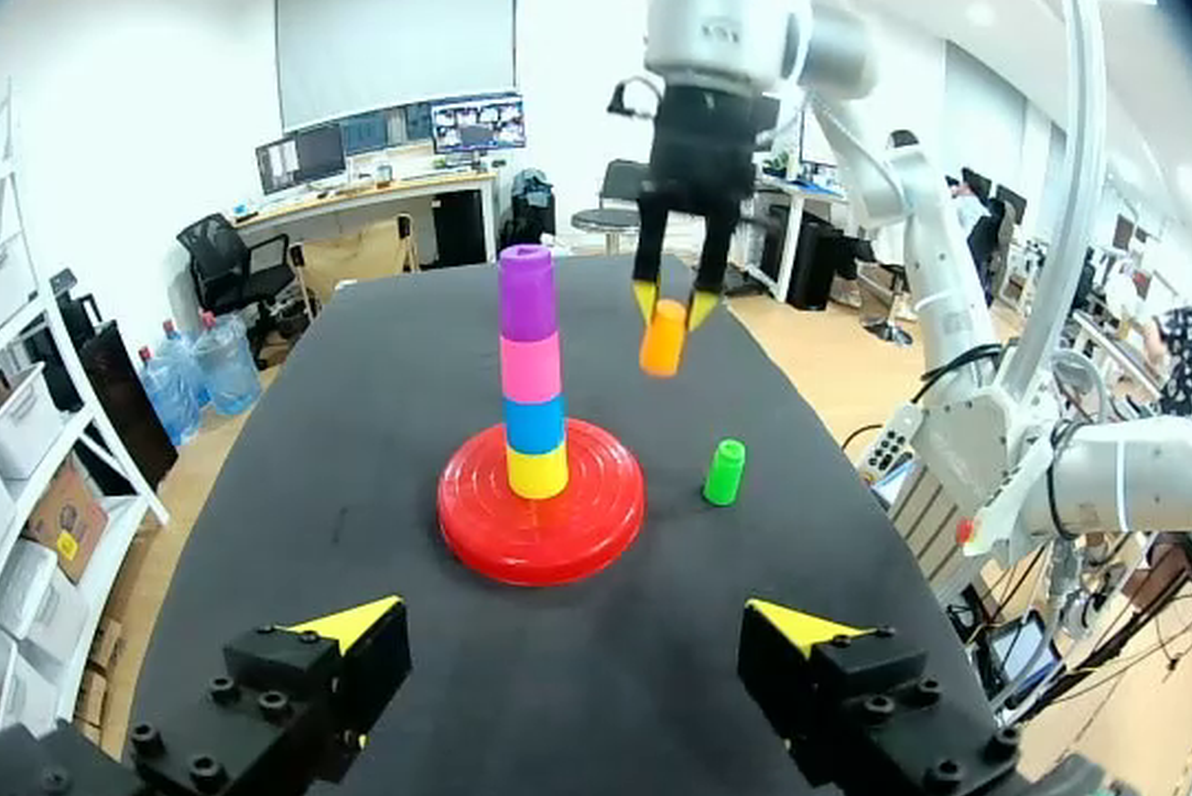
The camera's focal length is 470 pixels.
**Question:** Across the image, toward the green cylinder at (730,459), which way does the purple cylinder at (523,267) need to go? Left or right?
**Answer:** Right.

**Question:** Is the purple cylinder at (523,267) too wide to fit in the gripper, which opens to 1 cm? Yes or no?
**Answer:** Yes.

**Question:** Up or down in the image: which way must the green cylinder at (730,459) move to reach the orange cylinder at (666,334)?
**Answer:** Up.

